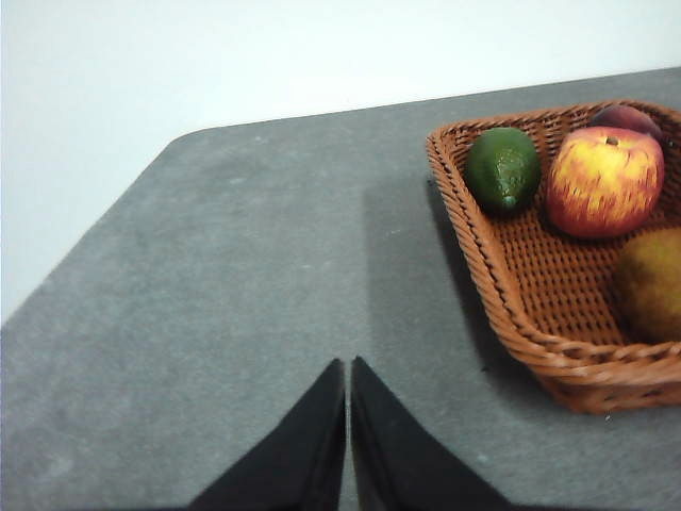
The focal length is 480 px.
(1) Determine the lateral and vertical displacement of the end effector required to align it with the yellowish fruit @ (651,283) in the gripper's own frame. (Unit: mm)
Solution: 147 millimetres to the right, 24 millimetres down
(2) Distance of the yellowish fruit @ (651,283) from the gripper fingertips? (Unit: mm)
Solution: 186 millimetres
